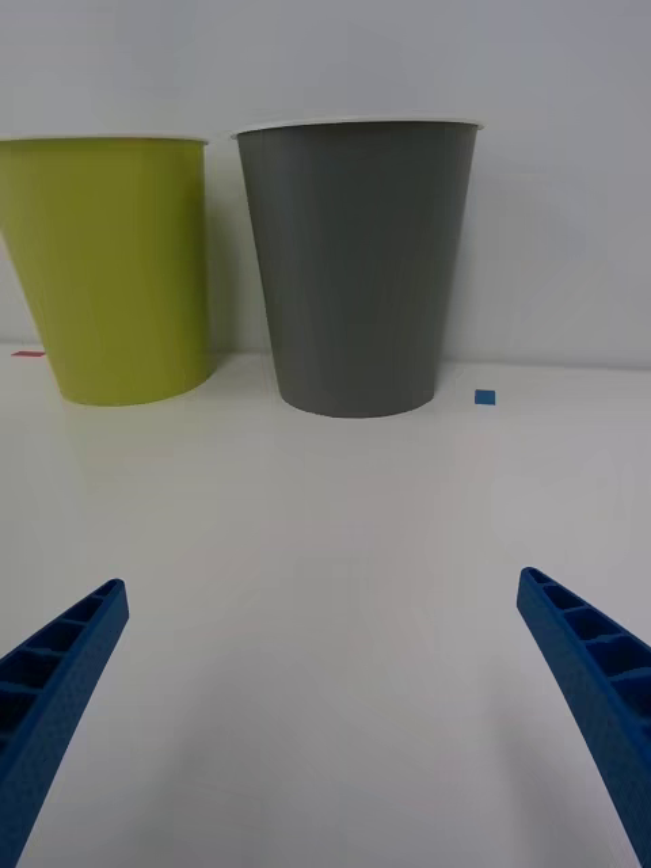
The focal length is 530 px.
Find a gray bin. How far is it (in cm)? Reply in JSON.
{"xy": [358, 259], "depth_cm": 40.0}
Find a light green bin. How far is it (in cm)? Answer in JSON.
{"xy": [118, 265], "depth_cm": 45.1}
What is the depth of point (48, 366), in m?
0.62
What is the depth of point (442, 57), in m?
0.48
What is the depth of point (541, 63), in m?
0.47
